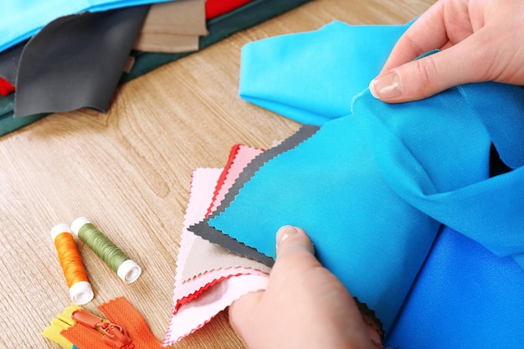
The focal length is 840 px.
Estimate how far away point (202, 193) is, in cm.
49.3
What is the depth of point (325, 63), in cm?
55.2
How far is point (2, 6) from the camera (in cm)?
61.1
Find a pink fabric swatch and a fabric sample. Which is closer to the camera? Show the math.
Pink fabric swatch: at (233, 171), depth ≈ 49.1 cm
Fabric sample: at (333, 215), depth ≈ 42.5 cm
Comparison: 42.5 < 49.1
Closer to the camera: fabric sample
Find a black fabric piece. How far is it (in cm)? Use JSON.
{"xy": [234, 190], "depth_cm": 46.7}
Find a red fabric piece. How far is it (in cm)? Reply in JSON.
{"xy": [223, 175], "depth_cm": 49.1}
